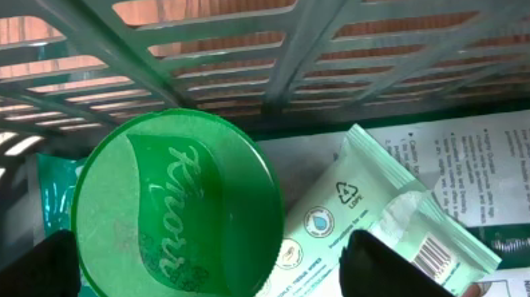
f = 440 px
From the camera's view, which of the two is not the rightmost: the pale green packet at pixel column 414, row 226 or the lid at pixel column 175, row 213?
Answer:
the lid
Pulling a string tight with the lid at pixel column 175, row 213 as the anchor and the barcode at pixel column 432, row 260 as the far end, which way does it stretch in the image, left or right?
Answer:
right
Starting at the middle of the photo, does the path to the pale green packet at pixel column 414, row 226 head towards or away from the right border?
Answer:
towards
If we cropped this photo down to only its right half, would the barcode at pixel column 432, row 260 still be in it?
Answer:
yes
